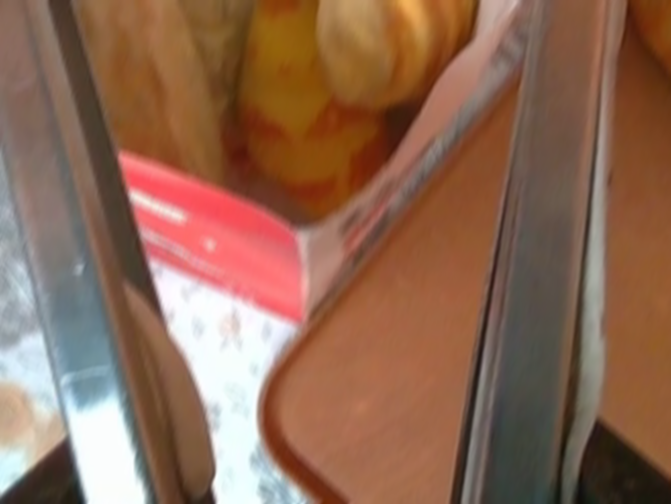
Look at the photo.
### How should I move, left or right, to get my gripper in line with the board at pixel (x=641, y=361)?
right

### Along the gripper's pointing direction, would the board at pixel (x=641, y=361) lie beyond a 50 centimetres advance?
no

